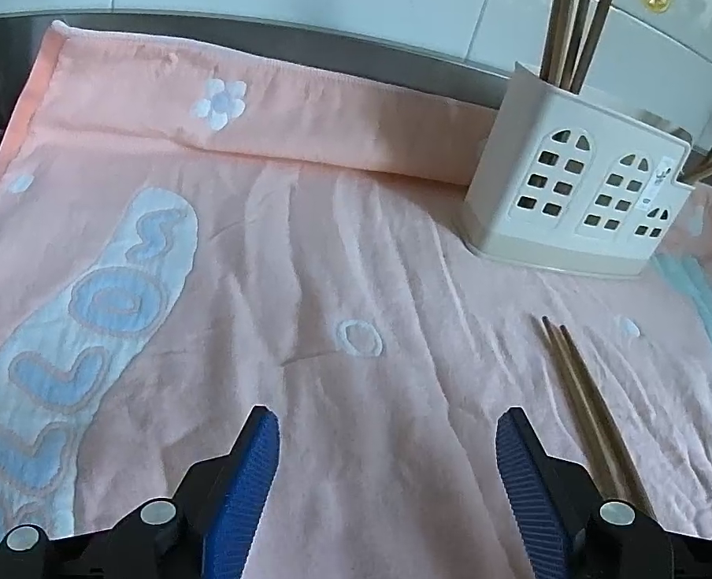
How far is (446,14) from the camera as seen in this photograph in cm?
38.0

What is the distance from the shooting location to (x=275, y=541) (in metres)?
0.17

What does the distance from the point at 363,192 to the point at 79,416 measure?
278mm

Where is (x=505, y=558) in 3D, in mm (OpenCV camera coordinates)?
(64, 118, 181)

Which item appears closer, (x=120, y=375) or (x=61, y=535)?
(x=61, y=535)

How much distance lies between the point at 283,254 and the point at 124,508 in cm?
18.8

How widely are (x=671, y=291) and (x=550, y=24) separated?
0.989 feet

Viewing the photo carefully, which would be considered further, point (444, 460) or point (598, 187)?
point (598, 187)

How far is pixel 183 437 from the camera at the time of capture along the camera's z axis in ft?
0.65

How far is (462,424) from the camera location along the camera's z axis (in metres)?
0.24

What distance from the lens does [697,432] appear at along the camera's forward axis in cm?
26.2

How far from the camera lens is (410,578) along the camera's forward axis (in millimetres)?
169

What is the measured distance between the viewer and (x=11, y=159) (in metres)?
0.32

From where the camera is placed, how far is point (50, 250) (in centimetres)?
26.4

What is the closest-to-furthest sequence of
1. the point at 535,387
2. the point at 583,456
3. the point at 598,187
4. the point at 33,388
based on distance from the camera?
the point at 33,388 < the point at 583,456 < the point at 535,387 < the point at 598,187

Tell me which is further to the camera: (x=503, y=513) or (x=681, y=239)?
(x=681, y=239)

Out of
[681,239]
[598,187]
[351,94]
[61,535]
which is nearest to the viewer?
[61,535]

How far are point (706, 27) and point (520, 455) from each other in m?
0.56

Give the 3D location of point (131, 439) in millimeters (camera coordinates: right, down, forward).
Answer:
(-99, 65, 189)

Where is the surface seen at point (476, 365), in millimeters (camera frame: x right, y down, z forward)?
(69, 43, 271)

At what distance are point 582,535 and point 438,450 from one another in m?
0.15

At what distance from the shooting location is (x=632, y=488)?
0.719ft

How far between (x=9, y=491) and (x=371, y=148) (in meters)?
0.36
